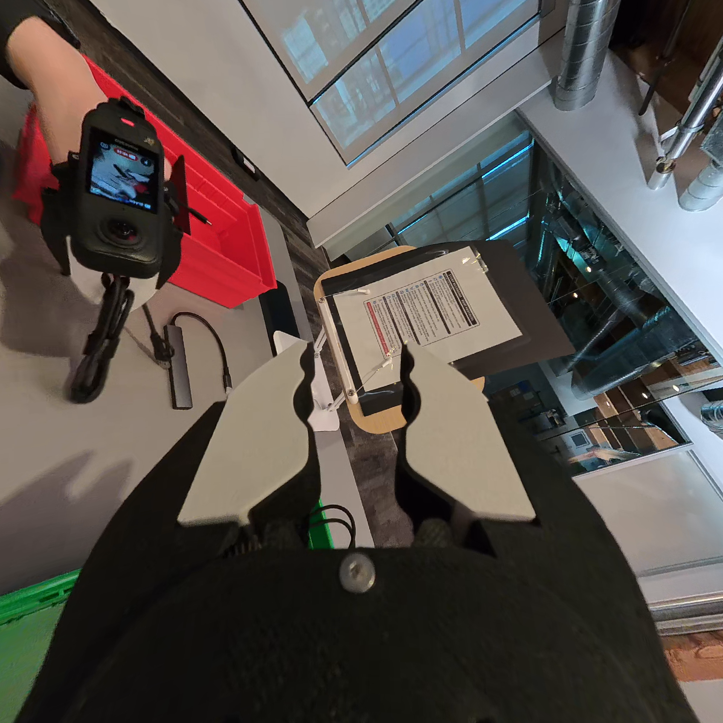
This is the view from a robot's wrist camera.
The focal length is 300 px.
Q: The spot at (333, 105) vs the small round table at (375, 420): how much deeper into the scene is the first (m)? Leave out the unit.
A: 2.24
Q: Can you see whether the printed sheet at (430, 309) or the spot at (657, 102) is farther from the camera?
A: spot at (657, 102)
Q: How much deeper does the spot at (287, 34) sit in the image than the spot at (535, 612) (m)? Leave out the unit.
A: 2.19
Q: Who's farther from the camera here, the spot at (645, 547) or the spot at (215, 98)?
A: spot at (645, 547)
